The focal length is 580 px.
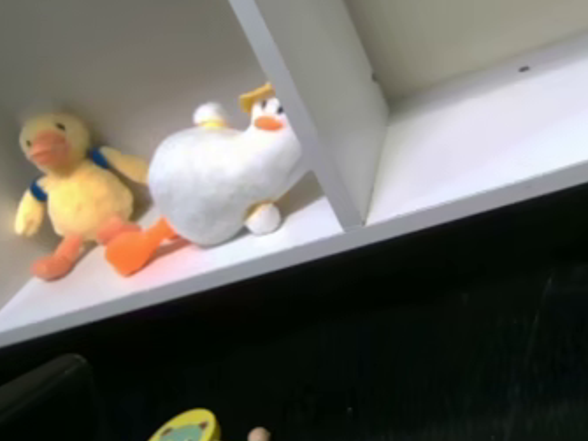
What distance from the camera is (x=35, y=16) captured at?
475 mm

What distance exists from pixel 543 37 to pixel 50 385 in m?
0.438

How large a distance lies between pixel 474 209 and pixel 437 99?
0.532 feet

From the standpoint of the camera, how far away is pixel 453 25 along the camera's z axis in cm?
43.1

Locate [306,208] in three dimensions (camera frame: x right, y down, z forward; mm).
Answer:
(9, -8, 362)

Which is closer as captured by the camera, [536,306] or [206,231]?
[536,306]

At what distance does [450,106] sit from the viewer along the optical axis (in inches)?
16.04

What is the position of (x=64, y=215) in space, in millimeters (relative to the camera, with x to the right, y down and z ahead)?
(-177, -5, 478)

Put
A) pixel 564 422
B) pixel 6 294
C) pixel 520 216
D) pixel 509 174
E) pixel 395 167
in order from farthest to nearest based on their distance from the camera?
pixel 6 294 > pixel 520 216 > pixel 395 167 > pixel 509 174 > pixel 564 422

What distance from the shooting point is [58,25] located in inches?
18.68

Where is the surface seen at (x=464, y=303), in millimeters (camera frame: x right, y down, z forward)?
(111, 53, 363)

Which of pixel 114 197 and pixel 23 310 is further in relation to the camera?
pixel 114 197

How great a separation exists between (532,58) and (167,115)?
0.977ft

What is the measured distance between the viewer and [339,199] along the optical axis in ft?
1.039

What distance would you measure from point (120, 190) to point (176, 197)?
138 millimetres

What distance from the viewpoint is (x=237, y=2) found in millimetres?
269

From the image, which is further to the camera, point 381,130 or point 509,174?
point 381,130

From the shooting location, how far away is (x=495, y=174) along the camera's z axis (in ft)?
0.981

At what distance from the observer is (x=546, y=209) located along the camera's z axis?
1.318 ft

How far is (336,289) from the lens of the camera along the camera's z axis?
1.472ft

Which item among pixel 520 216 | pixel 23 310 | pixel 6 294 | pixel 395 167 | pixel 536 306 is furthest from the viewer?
pixel 6 294

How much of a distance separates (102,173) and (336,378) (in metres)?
0.257

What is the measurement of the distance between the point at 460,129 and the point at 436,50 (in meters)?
0.107
